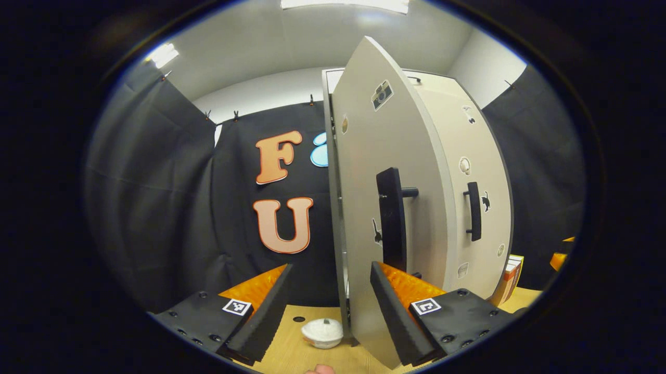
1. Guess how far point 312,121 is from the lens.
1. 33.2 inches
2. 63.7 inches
1
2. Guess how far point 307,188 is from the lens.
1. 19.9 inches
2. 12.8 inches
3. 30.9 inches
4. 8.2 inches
3
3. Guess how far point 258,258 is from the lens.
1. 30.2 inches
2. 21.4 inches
1
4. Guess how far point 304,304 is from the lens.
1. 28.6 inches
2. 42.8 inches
1
